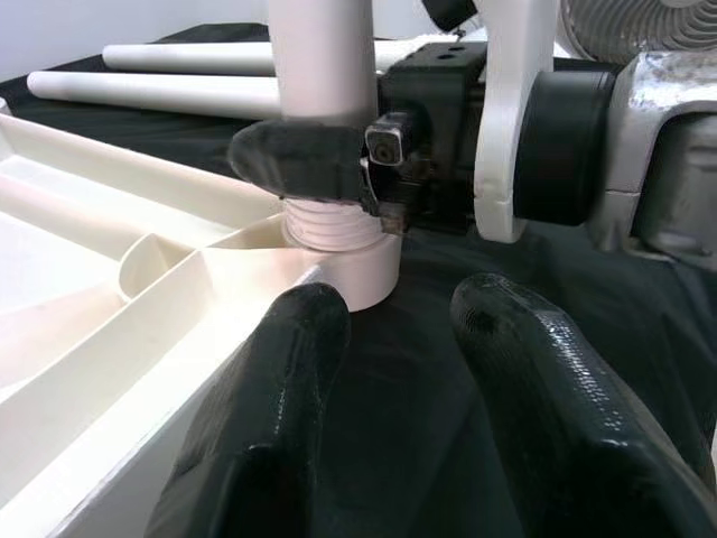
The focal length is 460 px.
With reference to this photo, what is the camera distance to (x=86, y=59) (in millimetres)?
530

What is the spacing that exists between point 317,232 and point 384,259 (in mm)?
34

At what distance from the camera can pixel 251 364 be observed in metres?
0.07

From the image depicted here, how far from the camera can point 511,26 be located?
106 mm

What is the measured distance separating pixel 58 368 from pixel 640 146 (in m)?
0.17

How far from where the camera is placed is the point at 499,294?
8.5 cm

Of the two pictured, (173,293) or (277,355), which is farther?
(173,293)

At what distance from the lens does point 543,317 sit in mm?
73

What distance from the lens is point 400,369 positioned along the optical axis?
183 millimetres

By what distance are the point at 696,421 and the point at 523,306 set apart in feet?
0.46

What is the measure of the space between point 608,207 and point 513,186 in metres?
0.02

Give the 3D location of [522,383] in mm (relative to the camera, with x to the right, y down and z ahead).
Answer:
(24, 18, 69)

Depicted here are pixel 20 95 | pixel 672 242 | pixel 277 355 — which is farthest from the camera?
pixel 20 95

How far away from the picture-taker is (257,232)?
0.660ft

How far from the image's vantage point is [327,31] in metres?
0.14

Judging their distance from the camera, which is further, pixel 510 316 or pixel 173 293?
pixel 173 293

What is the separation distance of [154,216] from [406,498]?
19.2 cm

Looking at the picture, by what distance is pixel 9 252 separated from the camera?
0.24 m

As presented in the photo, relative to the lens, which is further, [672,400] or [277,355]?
[672,400]

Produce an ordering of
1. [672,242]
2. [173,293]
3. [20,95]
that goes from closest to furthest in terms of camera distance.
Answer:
[672,242] < [173,293] < [20,95]

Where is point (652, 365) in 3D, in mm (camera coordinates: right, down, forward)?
(119, 40, 186)

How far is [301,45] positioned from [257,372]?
116 millimetres

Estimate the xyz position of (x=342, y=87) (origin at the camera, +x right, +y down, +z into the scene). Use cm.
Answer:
(-0.7, -5.8, 14.9)
